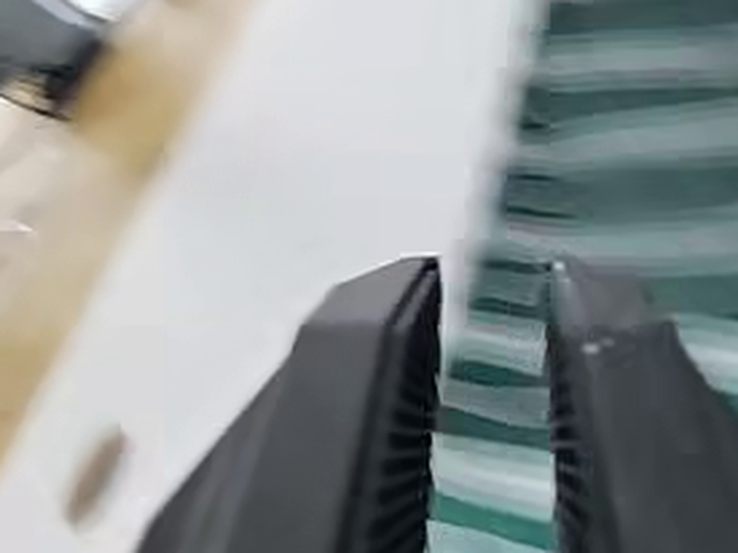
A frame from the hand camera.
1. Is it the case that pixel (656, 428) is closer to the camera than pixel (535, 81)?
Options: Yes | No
Yes
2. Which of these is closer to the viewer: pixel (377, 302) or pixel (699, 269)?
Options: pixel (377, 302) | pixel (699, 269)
pixel (377, 302)
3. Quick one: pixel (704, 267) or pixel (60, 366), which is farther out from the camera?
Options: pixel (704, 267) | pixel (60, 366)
pixel (60, 366)
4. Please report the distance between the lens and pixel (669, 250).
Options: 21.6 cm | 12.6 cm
21.6 cm
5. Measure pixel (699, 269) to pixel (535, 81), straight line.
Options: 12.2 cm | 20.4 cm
12.2 cm
